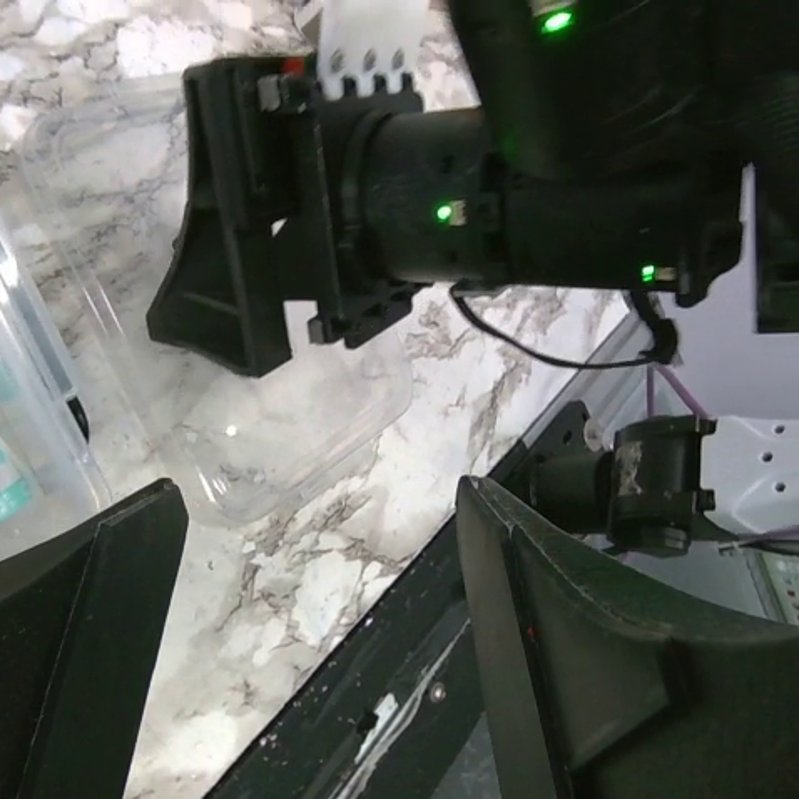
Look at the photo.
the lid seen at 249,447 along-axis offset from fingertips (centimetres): 13.5
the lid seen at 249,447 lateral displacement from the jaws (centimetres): left 4.7
